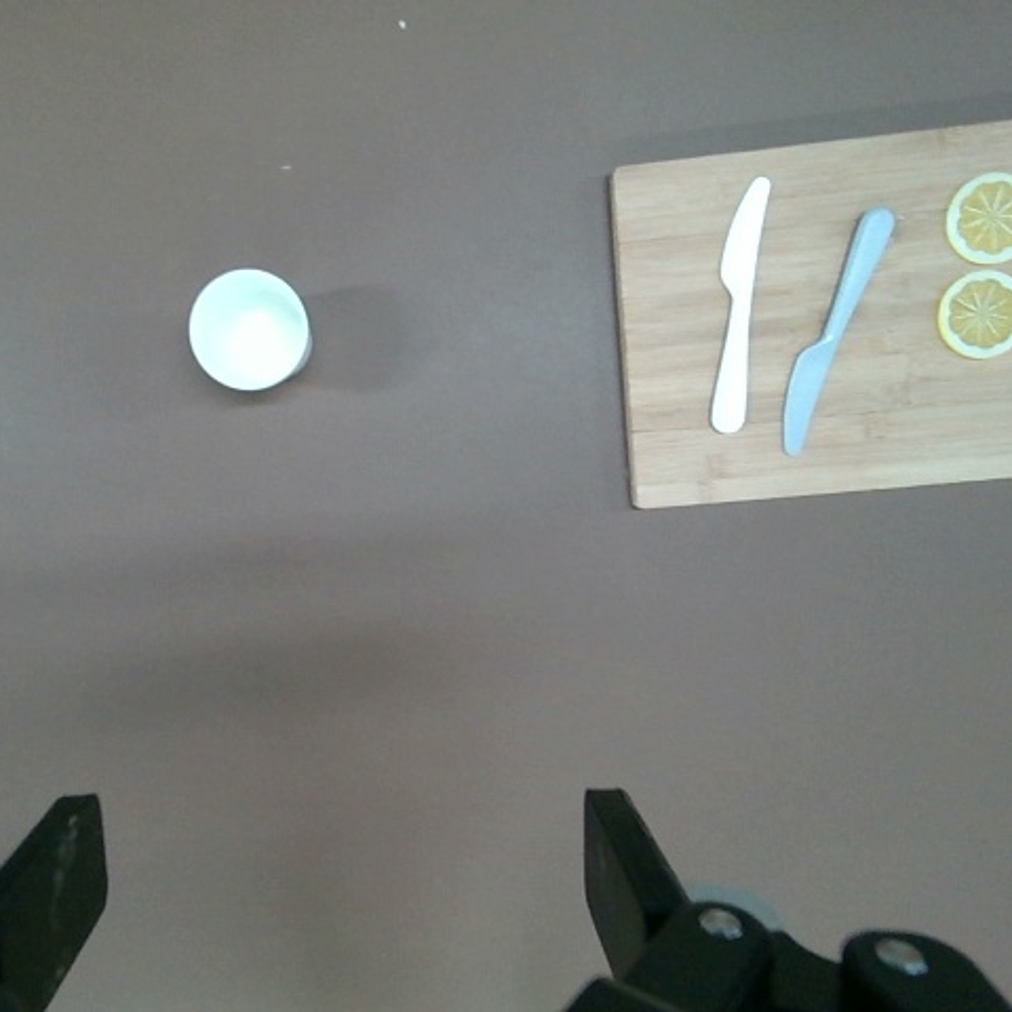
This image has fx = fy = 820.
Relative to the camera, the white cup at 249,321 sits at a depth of 56 centimeters.
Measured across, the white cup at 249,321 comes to 8 centimeters.
